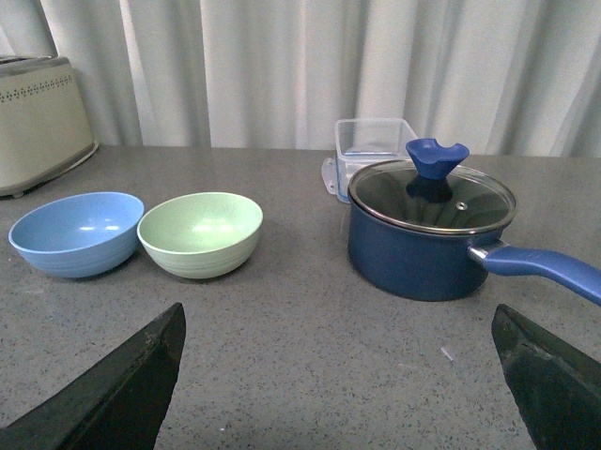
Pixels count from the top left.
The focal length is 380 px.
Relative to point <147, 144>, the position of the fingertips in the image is lower.
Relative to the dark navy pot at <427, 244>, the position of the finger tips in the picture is lower.
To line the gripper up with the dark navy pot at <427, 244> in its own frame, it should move 10.5 centimeters right and 11.0 centimeters down.
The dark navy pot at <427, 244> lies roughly 25.8 centimeters from the fingertips.
